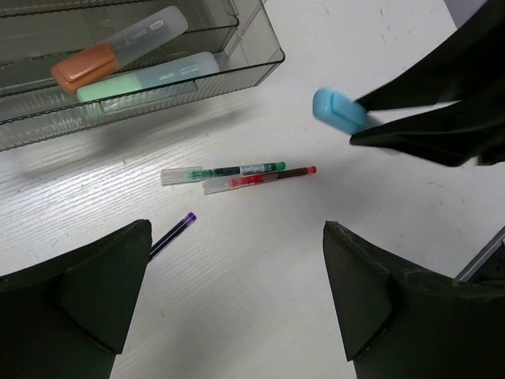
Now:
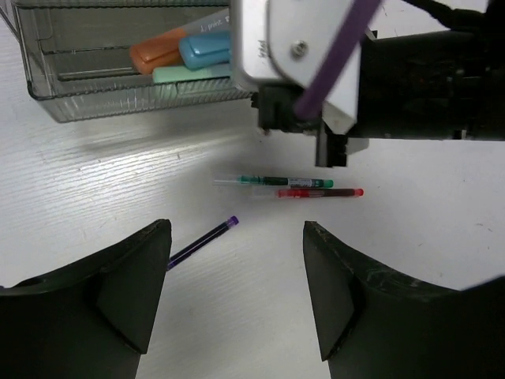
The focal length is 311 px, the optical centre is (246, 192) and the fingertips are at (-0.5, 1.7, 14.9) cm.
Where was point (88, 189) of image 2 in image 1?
[33, 209]
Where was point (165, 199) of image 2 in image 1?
[117, 207]
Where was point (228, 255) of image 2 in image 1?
[191, 252]
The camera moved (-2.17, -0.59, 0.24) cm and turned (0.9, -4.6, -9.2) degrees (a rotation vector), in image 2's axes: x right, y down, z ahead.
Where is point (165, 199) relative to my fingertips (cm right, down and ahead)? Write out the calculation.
In image 1: (117, 207)
Lens distortion: small
Corrected for the turn = (117, 207) rotated by (-0.9, 4.6, 9.2) degrees = (144, 193)
Shift in x = 144 − 165 = -21 px
Pixels from centre = 144 − 246 = -102 px
Depth = (focal length × move right − pixels from centre × move ahead) ÷ shift = (311 × (-2.17) − (-102) × 0.24) ÷ (-21) = (-674.87 − (-24.48)) ÷ (-21) = -650.39 ÷ (-21) = 31.0 cm
Right of the camera = (x − centre x) × depth ÷ focal length = (165 − 246) × 31.0 ÷ 311 = -8.1 cm
Down from the camera = (y − centre y) × depth ÷ focal length = (199 − 192) × 31.0 ÷ 311 = 0.7 cm
From the fingertips = (right, down, depth) − fingertips = (-8.1, 0.7, 31.0) − (-0.5, 1.7, 14.9) = (-7.6, -1.0, 16.1) cm
Is that point where the fingertips would close? no
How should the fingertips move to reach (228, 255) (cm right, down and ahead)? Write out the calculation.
In image 1: (191, 252)
Lens distortion: small
Corrected for the turn = (191, 252) rotated by (-0.9, 4.6, 9.2) degrees = (207, 249)
Shift in x = 207 − 228 = -21 px
Pixels from centre = 207 − 246 = -39 px
Depth = (focal length × move right − pixels from centre × move ahead) ÷ shift = (311 × (-2.17) − (-39) × 0.24) ÷ (-21) = (-674.87 − (-9.36)) ÷ (-21) = -665.51 ÷ (-21) = 31.7 cm
Right of the camera = (x − centre x) × depth ÷ focal length = (228 − 246) × 31.7 ÷ 311 = -1.8 cm
Down from the camera = (y − centre y) × depth ÷ focal length = (255 − 192) × 31.7 ÷ 311 = 6.4 cm
From the fingertips = (right, down, depth) − fingertips = (-1.8, 6.4, 31.7) − (-0.5, 1.7, 14.9) = (-1.3, 4.7, 16.8) cm
Is that point where the fingertips would close? no
